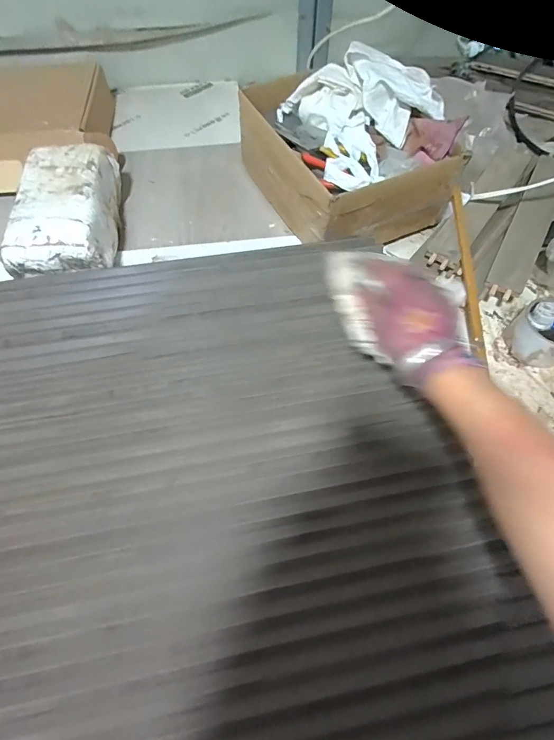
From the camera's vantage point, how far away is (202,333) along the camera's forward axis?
0.478m

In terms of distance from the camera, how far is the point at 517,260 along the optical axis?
0.573 metres

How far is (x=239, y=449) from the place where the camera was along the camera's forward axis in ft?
1.329

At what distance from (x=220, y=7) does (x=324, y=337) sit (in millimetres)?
823

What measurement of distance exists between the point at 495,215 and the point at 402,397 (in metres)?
0.446

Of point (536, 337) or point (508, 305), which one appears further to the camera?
point (508, 305)

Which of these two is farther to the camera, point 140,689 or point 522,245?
point 522,245

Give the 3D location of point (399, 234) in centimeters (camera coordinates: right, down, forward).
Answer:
(20.6, -22.8, 63.6)

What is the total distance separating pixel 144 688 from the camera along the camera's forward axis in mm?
304

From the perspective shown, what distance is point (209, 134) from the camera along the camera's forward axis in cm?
80.7

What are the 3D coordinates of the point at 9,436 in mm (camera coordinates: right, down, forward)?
(-291, 73, 411)

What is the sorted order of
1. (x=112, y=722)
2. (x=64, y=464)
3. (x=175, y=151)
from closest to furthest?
(x=112, y=722) → (x=64, y=464) → (x=175, y=151)

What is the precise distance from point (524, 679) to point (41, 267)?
26.61 inches

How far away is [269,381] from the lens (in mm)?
443

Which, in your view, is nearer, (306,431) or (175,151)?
(306,431)

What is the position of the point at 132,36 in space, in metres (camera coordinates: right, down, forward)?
(-0.311, -0.718, 0.815)

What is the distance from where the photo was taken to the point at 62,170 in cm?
55.3

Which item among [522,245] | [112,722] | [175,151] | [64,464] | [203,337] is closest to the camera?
[112,722]

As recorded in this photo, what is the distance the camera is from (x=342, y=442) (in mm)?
410

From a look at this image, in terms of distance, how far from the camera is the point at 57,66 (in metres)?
0.802

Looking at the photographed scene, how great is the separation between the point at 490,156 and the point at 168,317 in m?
0.659

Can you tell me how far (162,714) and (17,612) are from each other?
0.150 m

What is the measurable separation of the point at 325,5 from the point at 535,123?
0.496 metres
